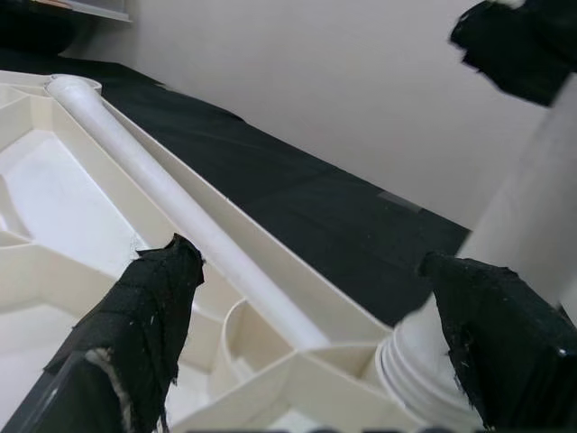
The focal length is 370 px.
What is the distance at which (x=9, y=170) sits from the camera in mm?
249

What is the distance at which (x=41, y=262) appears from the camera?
171mm

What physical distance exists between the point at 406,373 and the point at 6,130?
326 mm

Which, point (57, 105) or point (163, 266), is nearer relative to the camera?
point (163, 266)

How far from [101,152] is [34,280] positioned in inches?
4.90

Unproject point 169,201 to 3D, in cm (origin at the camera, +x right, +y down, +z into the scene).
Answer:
(-8.1, -0.9, 23.9)

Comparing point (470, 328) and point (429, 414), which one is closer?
point (470, 328)

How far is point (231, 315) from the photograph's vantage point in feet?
0.590

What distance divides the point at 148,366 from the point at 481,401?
67 millimetres

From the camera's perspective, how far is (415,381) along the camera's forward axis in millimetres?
163

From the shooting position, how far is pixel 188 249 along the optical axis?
3.85 inches

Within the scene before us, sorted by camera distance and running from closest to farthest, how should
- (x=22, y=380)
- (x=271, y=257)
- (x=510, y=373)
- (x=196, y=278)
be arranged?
(x=510, y=373), (x=196, y=278), (x=22, y=380), (x=271, y=257)

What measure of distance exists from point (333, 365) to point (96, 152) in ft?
0.737

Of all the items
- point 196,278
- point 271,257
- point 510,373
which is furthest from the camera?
point 271,257

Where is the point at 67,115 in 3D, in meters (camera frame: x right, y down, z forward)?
(-0.179, -0.079, 0.287)

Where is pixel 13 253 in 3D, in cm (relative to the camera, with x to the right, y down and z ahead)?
(-12.9, 1.7, 16.8)

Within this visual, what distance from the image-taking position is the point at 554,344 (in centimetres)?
6.2

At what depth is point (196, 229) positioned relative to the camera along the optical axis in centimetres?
22.5

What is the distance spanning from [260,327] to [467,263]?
120mm

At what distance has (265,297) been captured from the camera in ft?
0.635

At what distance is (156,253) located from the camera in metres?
0.087

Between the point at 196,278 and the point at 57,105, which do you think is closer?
the point at 196,278
